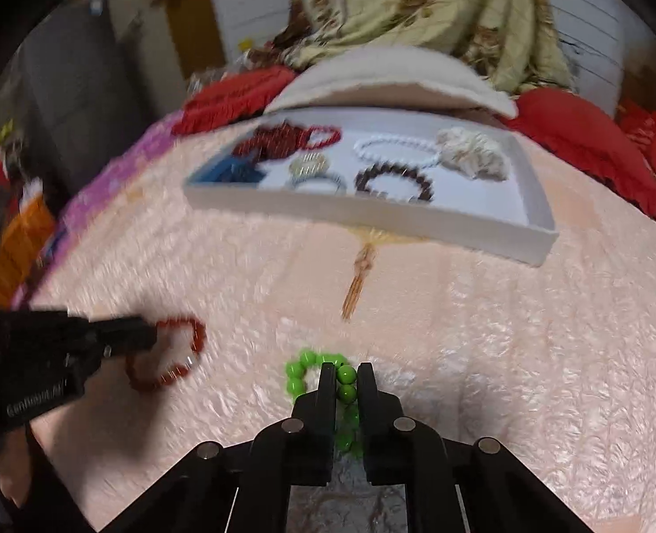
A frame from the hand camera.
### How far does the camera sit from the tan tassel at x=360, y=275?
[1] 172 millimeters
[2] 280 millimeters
1

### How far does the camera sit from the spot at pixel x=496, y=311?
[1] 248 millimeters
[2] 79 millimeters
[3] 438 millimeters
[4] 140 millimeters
4

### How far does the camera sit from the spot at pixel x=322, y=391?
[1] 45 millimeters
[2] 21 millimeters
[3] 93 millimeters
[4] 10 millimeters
3

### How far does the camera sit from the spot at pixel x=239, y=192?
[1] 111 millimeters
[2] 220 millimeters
2

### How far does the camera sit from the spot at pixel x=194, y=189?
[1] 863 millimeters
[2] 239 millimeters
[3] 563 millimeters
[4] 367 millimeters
2

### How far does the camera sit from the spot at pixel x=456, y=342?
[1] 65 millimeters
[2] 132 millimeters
2

